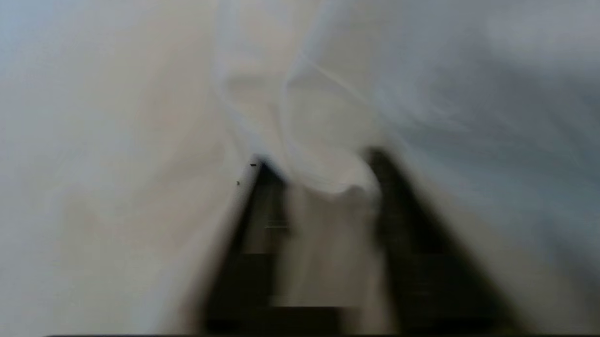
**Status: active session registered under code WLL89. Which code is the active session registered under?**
The active session is registered under code WLL89.

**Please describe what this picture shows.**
The picture is a blurry close-up of a dark two-fingered gripper reaching towards pale, folded material that resembles fabric.

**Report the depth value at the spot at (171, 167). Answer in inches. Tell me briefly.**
Depth: 5.0 in.

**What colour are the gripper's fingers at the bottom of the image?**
Black or very dark

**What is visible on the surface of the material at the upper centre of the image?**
Soft folds or creases

